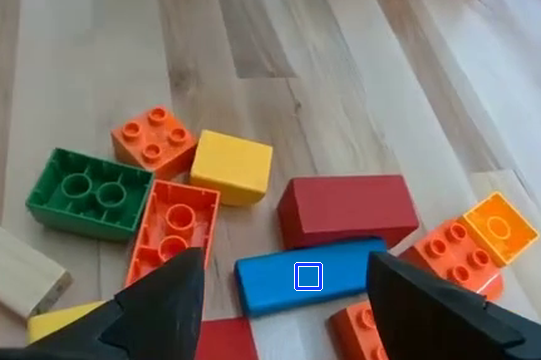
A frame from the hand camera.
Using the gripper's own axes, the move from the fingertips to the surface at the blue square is 1 centimetre right, 4 centimetres down and 7 centimetres forward.
